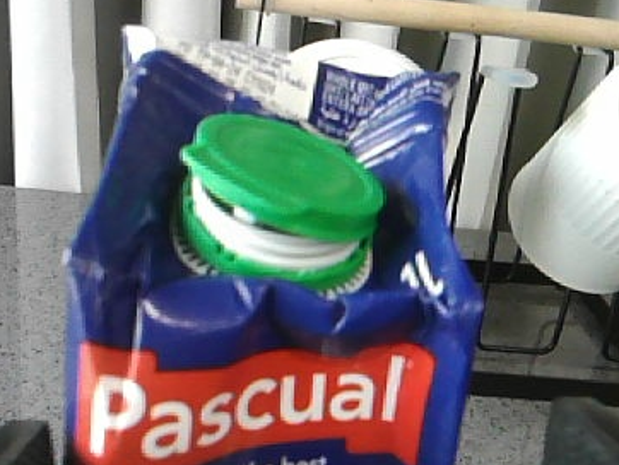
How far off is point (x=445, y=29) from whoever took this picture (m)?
0.402 m

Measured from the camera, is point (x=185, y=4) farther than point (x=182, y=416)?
Yes

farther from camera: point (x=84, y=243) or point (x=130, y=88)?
Point (x=130, y=88)

